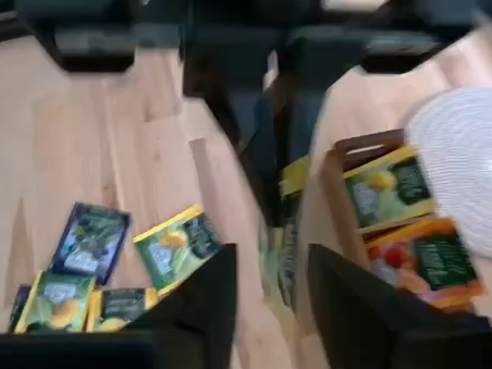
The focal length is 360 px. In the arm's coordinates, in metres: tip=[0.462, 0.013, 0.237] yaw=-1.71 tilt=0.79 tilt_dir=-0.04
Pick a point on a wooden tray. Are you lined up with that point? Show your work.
Wooden tray: pixel (337, 189)
Where the gripper would land if it went straight down: (282, 321)
Offset right in the picture ≈ 0.056 m
Offset up in the picture ≈ 0.112 m
Picture right, in the arm's axes = (cos(yaw), sin(yaw)) = (cos(-1.71), sin(-1.71)) = (-0.139, -0.990)
Picture up, in the arm's axes = (-sin(yaw), cos(yaw)) = (0.990, -0.139)
Move = offset right × picture right + offset up × picture up = 0.056 × (-0.139, -0.990) + 0.112 × (0.990, -0.139) = (0.103, -0.071) m
Goal = tip + move = (0.462, 0.013) + (0.103, -0.071) = (0.565, -0.058) m
Length of the move = √(0.103² + (-0.071)²) = 0.125 m
Lined up (within 0.02 m)? 0.125 ≥ 0.02, so no
